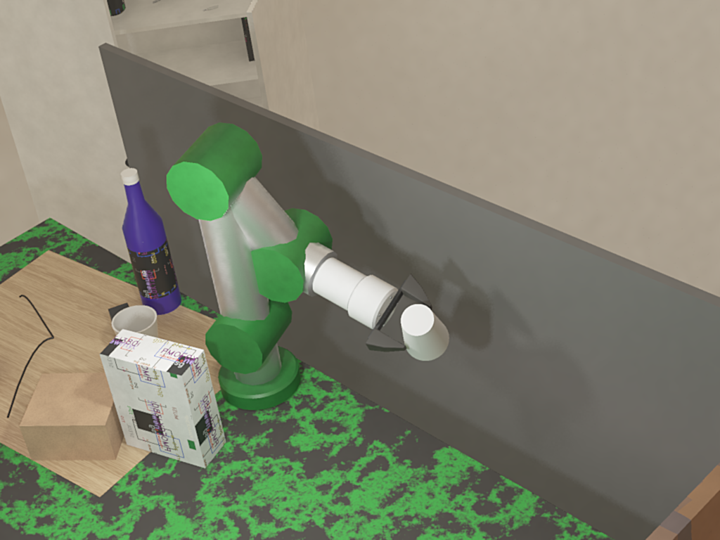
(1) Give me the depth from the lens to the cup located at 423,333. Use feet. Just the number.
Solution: 6.8
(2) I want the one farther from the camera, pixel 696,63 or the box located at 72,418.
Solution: pixel 696,63
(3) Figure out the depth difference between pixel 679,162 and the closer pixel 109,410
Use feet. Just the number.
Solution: 6.6
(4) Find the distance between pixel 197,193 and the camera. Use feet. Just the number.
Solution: 6.8
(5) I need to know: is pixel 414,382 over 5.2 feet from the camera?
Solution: yes
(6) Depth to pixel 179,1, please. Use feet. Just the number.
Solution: 12.4
